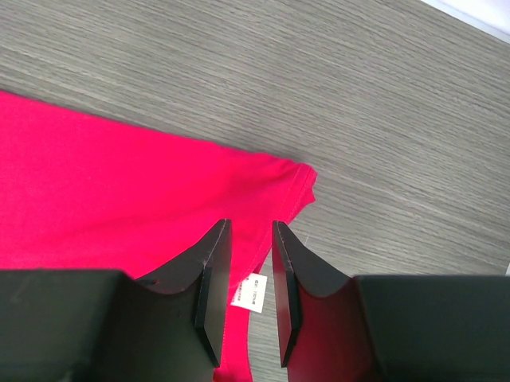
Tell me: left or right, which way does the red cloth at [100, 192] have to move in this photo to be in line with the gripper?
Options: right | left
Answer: right
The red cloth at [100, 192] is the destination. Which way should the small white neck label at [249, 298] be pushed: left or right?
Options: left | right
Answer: left
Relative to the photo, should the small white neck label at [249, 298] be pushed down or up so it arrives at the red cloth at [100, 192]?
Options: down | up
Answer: up
